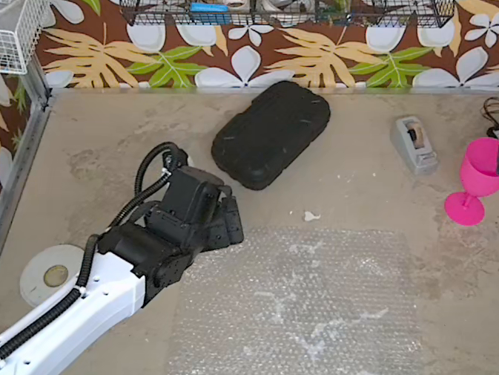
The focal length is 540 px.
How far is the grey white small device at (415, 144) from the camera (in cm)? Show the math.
Opposite edges: (400, 116), (430, 173)
Real size ~ 12.8 cm
Size in pixels = sqrt((430 - 400)**2 + (173 - 116)**2) = 64 px
Distance = focal length * real size / size in pixels = 540 * 12.8 / 64 = 108.0 cm
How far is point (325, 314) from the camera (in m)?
0.907
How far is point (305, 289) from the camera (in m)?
0.934
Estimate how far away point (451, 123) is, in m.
1.193
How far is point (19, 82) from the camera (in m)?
1.201
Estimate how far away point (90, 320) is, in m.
0.504
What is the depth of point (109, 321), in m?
0.534
